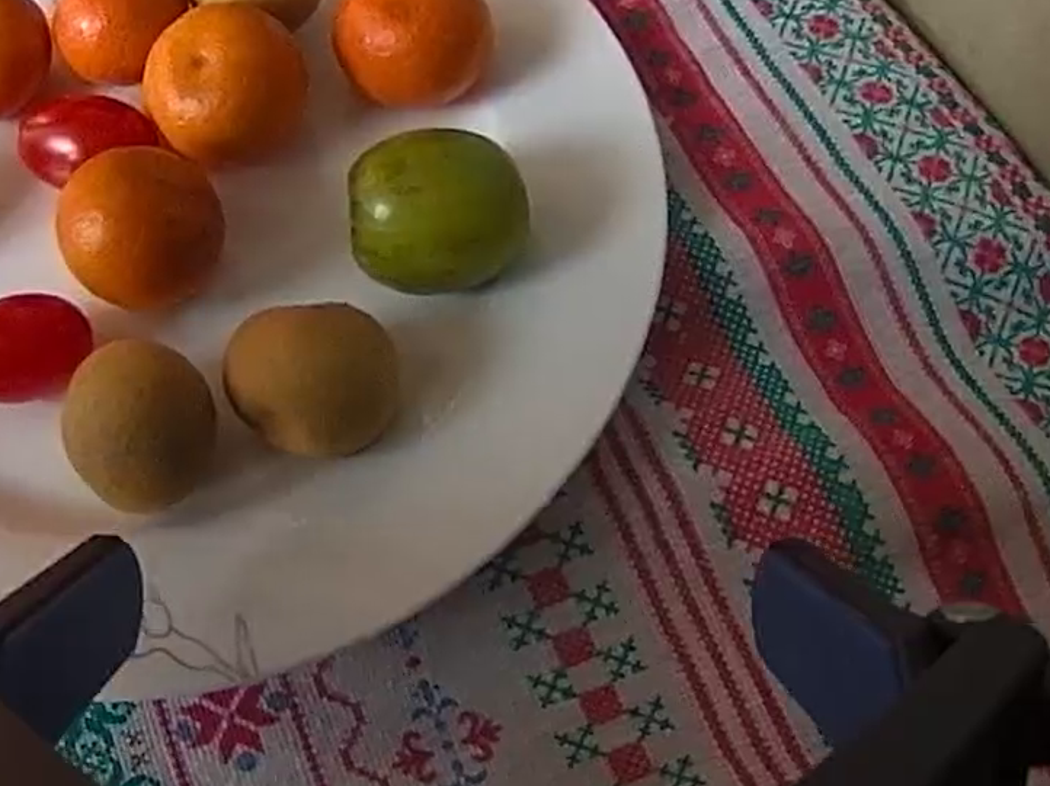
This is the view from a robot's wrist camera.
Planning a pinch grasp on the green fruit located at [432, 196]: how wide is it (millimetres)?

31 mm

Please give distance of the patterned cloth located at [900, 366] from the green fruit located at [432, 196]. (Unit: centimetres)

9 cm

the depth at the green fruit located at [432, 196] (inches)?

7 in

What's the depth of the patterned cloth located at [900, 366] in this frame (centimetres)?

19 cm

